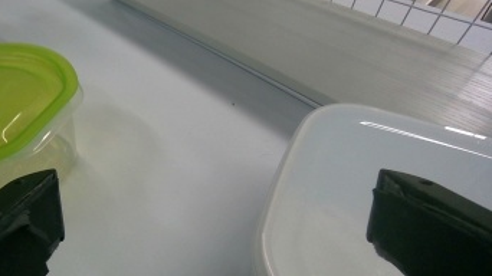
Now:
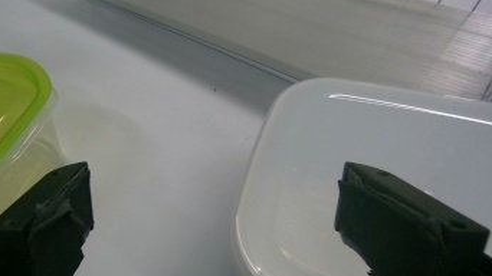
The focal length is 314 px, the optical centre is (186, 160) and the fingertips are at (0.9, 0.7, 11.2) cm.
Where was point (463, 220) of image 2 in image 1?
out of view
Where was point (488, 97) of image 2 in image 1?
out of view
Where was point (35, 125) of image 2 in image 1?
[58, 120]
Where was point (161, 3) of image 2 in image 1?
[186, 14]
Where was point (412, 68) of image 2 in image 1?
[430, 104]
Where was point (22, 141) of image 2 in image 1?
[43, 135]
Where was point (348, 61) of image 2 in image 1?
[369, 90]
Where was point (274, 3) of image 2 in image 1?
[297, 26]
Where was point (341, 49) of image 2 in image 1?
[362, 78]
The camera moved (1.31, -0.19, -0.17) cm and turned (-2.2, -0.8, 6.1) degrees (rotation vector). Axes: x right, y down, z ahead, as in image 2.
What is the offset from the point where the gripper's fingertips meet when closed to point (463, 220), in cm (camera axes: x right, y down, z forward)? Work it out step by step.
Match in image 1: out of view, so can't triangulate
Depth by eye ≈ 6.4 cm
Right of the camera = (x − centre x) × depth / focal length = (463 − 186) × 6.4 / 314 = 5.6 cm
Down from the camera = (y − centre y) × depth / focal length = (220 − 160) × 6.4 / 314 = 1.2 cm
From the fingertips = (right, down, depth) − fingertips = (5.6, 1.2, 6.4) − (0.9, 0.7, 11.2) = (4.7, 0.5, -4.8) cm
Would closing now pinch that exact spot? maybe
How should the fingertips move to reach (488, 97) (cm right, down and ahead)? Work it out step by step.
Match in image 1: out of view, so can't triangulate
Depth by eye ≈ 20.4 cm
Right of the camera ≈ 19.8 cm
Down from the camera ≈ -4.2 cm
From the fingertips = (right, down, depth) − fingertips = (19.8, -4.2, 20.4) − (0.9, 0.7, 11.2) = (18.9, -4.9, 9.2) cm
Would closing now pinch that exact spot? no
